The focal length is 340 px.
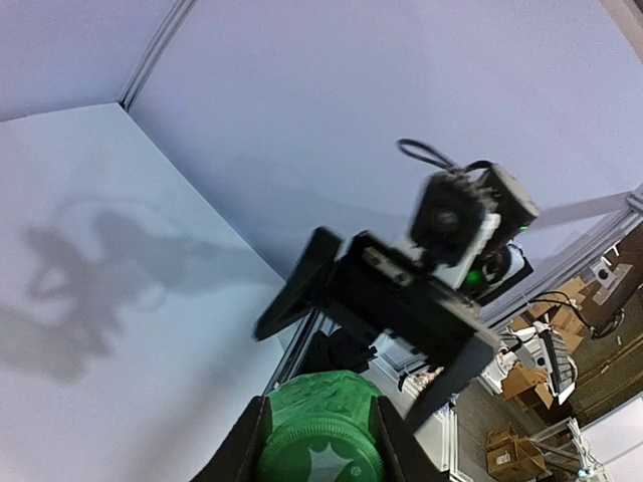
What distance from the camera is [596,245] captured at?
23.05 inches

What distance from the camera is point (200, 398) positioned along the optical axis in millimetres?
444

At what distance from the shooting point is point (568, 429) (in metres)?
2.28

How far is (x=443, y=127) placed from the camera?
616 mm

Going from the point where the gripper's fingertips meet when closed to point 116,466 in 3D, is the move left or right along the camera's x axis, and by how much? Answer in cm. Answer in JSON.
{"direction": "left", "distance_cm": 24.3}

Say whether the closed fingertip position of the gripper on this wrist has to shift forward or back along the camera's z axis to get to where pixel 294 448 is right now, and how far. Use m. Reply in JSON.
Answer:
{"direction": "back", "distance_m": 0.025}

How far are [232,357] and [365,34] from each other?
64.4 cm

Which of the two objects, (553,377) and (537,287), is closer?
(553,377)

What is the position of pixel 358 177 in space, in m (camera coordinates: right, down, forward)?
(0.080, -0.123, 0.697)

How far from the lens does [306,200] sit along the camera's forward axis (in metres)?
0.74

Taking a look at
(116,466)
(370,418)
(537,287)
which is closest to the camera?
(370,418)

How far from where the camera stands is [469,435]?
2.44 metres

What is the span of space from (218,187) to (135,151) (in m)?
0.22

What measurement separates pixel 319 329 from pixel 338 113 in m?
0.46

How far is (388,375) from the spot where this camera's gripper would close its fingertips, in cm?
79.4

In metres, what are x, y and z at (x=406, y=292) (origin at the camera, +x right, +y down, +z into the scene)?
(0.054, 0.035, 0.206)

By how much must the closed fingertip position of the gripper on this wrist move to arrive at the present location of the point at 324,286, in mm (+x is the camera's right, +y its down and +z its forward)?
(3, -19, 139)

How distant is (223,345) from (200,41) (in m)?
0.65

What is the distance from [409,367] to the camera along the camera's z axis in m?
0.84

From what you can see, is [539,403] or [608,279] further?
[539,403]

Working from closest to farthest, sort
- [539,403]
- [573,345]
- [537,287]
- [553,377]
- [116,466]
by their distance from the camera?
[116,466] → [553,377] → [537,287] → [573,345] → [539,403]

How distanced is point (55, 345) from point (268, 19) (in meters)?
0.70

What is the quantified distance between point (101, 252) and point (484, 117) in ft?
2.38

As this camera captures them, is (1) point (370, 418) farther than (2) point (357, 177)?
No

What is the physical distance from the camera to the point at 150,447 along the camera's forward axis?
1.123 ft

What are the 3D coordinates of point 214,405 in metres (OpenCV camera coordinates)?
(-0.156, 0.251, 0.452)

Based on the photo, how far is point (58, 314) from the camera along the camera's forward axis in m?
0.36
